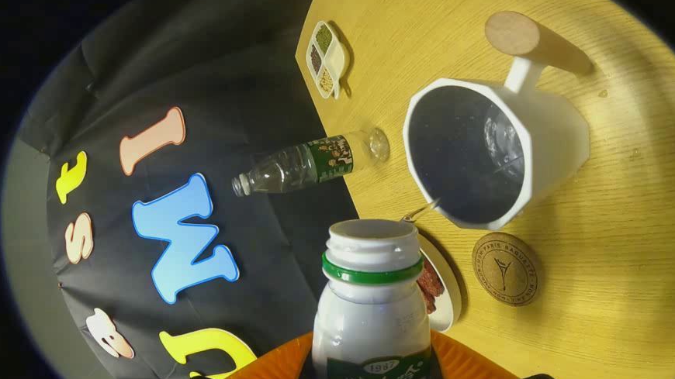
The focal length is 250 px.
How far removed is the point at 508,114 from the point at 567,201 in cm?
11.4

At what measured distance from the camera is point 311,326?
0.565 meters

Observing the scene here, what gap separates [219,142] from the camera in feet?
2.333

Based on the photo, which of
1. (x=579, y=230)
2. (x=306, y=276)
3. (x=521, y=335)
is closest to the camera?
(x=579, y=230)

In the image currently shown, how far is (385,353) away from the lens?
78 mm

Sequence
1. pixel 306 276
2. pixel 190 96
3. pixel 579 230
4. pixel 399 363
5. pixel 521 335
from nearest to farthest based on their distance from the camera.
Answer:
pixel 399 363
pixel 579 230
pixel 521 335
pixel 306 276
pixel 190 96

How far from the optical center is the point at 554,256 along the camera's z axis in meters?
0.133

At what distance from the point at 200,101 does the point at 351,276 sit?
921 mm

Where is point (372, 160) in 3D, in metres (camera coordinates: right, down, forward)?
(0.046, -0.046, 0.340)

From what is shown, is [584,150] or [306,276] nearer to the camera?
[584,150]

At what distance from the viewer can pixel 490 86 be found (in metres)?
0.071

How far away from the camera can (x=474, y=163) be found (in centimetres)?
13.5

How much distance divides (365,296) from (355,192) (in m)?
0.446

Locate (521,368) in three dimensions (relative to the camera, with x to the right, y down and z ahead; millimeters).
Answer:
(205, 226, 158)

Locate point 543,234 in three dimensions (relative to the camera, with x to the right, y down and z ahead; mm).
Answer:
(152, 32, 142)

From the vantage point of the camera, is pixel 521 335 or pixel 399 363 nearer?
pixel 399 363

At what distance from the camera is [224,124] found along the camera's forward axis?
0.730m

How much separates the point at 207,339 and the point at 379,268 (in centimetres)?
72.3

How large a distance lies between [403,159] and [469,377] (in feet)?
0.939

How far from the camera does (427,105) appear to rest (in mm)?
112

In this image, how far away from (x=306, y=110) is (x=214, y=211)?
431 millimetres

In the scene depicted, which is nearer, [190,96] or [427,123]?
[427,123]

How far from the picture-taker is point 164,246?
609mm
